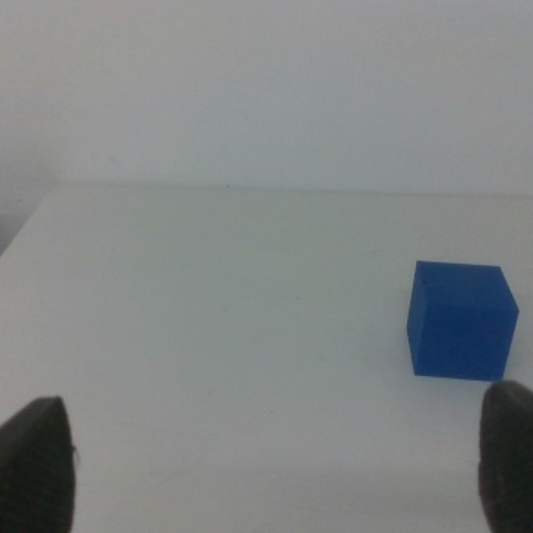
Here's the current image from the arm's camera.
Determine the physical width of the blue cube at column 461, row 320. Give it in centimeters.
roughly 6.2 centimeters

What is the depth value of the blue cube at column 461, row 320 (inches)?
14.4 inches, roughly.

